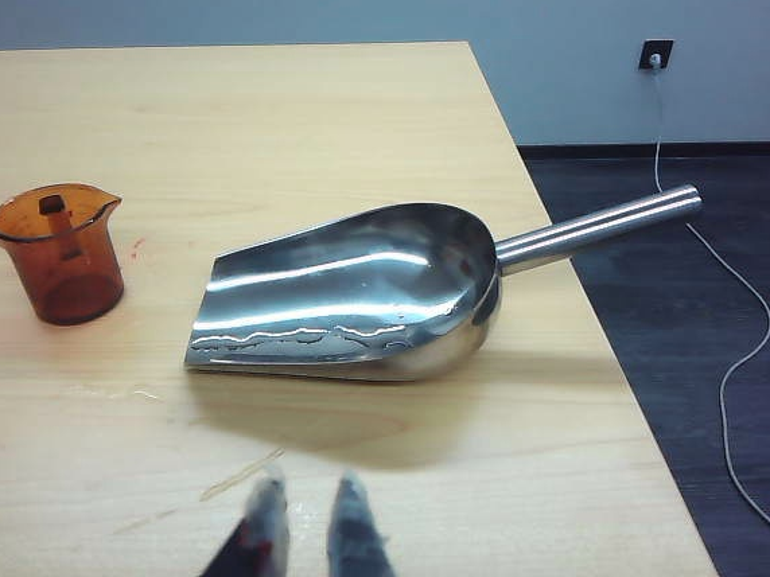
Q: gripper pushed 20 inches where it points... still short of the steel scoop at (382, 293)?
A: no
Q: What is the projected distance from the fingertips to the amber measuring cup along the approach direction?
A: roughly 9 inches
Q: How far is the amber measuring cup laterally from where the fingertips are?
A: 7 inches to the left
Q: left or right to line up w/ the steel scoop?
A: right
